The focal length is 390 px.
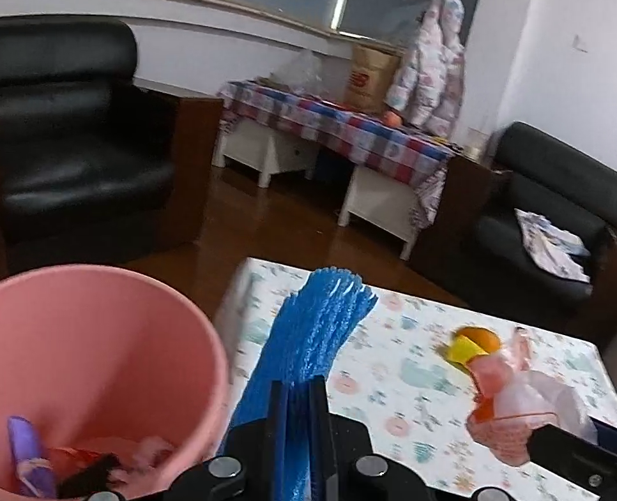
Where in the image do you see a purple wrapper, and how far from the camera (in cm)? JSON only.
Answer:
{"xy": [24, 453], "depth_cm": 25.1}

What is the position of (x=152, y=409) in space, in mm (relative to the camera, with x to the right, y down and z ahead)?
(-149, 150, 332)

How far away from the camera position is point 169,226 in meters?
1.251

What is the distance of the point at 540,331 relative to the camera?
1.543 feet

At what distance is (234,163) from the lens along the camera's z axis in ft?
7.435

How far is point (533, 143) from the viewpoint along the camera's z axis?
1695mm

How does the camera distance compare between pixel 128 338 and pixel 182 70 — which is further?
pixel 182 70

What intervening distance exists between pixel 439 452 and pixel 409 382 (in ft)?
0.260

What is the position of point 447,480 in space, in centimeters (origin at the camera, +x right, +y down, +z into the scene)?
(10.9, 17.3, 25.1)

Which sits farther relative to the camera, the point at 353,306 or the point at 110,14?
the point at 110,14

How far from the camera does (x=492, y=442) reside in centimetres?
15.5

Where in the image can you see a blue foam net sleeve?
(315, 335)

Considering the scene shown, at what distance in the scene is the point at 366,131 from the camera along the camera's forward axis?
5.417 feet

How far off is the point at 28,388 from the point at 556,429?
1.306 ft

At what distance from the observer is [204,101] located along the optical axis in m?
1.108

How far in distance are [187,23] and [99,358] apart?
1.811 metres

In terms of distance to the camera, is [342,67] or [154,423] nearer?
[154,423]

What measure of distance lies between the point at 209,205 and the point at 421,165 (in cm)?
94.4

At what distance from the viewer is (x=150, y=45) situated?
60.72 inches
